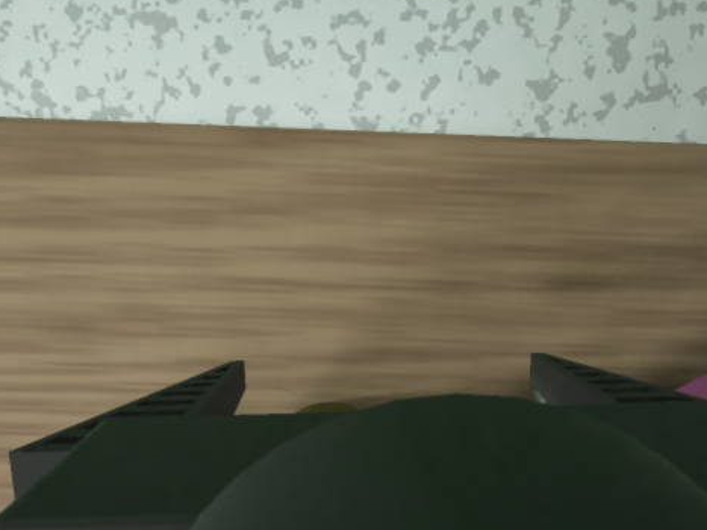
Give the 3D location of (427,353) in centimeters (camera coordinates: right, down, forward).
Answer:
(3.5, 4.2, 21.1)

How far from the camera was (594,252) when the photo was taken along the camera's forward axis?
20.0cm

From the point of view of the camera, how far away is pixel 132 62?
0.186 m

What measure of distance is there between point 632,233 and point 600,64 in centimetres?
7.5

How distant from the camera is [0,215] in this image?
0.199m

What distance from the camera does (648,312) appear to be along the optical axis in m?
0.206

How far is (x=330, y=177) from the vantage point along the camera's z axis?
0.637 feet

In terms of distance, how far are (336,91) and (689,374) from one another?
21.1 centimetres

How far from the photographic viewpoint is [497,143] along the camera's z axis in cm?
19.1

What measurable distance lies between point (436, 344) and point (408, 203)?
68 millimetres

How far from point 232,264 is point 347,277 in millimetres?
53

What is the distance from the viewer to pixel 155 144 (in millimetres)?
192

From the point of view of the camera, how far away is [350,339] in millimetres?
210

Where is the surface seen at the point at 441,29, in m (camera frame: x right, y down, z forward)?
(0.036, -0.098, 0.182)

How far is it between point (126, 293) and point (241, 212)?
6.6 centimetres

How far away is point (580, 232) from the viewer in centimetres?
19.8

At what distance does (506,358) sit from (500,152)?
0.313 feet

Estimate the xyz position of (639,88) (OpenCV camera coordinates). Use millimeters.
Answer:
(122, -75, 186)
